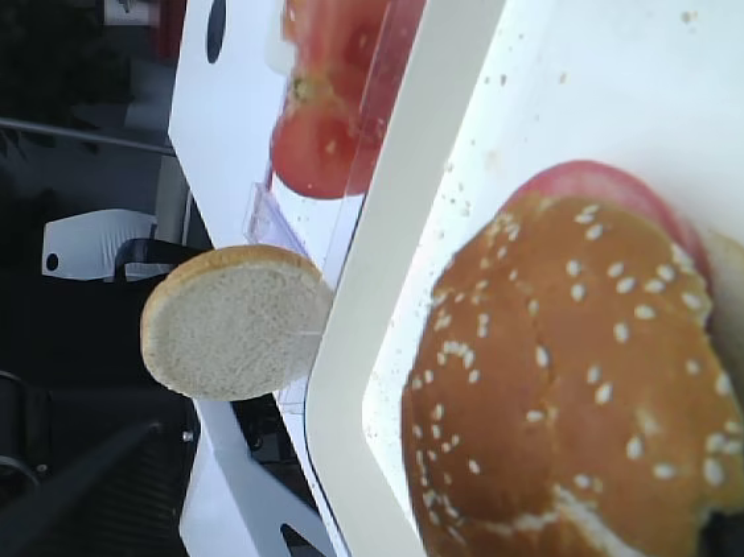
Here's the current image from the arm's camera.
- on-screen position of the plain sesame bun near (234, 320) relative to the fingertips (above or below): above
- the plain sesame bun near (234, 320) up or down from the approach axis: down
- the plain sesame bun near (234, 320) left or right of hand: left
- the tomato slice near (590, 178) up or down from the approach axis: up
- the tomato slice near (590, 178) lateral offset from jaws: 4.4 cm to the right
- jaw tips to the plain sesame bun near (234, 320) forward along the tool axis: 16.1 cm
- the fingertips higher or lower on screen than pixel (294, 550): higher
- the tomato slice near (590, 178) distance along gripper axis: 4.4 cm
